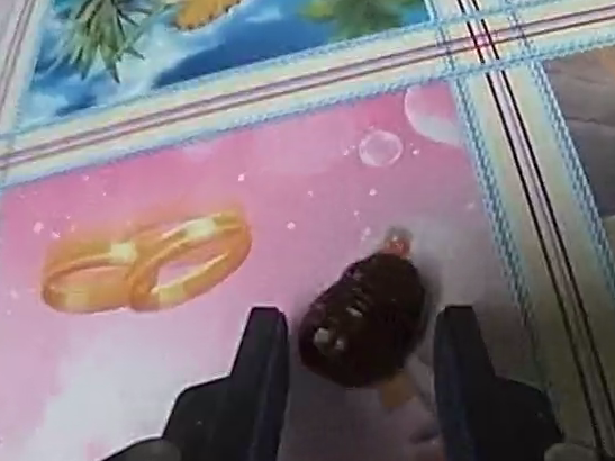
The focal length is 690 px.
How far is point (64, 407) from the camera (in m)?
0.136
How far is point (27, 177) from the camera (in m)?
0.177
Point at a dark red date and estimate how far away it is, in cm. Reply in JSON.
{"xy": [362, 324], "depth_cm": 12.8}
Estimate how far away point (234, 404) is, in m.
0.092
